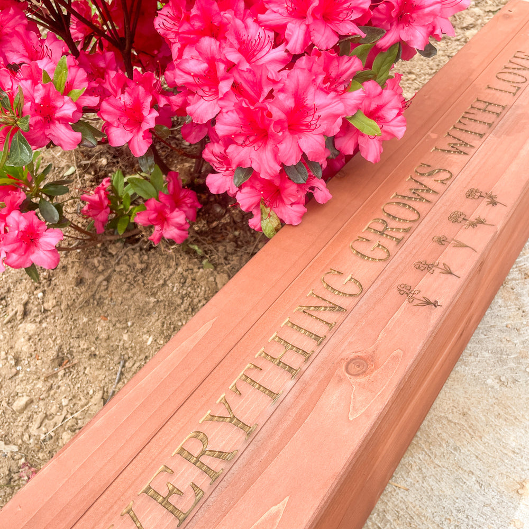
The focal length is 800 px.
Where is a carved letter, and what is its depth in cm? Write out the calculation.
Position in the image: (166, 496)
Edges: (138, 492), (198, 501)
Apparent size = √((198 − 138)² + (501 − 492)²) = 61 px
Physical size ≈ 4.4 cm
Distance = focal length × physical size ÷ apparent size = 800 × 4.4 ÷ 61 = 57.7 cm
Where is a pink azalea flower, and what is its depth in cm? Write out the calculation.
Position in the image: (304, 118)
Edges: (303, 69), (309, 159)
Apparent size = √((309 − 303)² + (159 − 69)²) = 90 px
Physical size ≈ 7.0 cm
Distance = focal length × physical size ÷ apparent size = 800 × 7.0 ÷ 90 = 62.2 cm
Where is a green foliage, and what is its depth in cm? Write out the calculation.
Position in the image: (364, 124)
Edges: (349, 116), (381, 134)
Apparent size = √((381 − 349)² + (134 − 116)²) = 37 px
Physical size ≈ 3.0 cm
Distance = focal length × physical size ÷ apparent size = 800 × 3.0 ÷ 37 = 64.9 cm
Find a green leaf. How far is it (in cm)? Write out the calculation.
Position in the image: (385, 64)
Edges: (377, 82), (397, 42)
Apparent size = √((397 − 377)² + (82 − 42)²) = 45 px
Physical size ≈ 3.8 cm
Distance = focal length × physical size ÷ apparent size = 800 × 3.8 ÷ 45 = 67.6 cm
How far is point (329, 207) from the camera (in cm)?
73.8
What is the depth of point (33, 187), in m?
0.734
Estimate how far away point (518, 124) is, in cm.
79.6
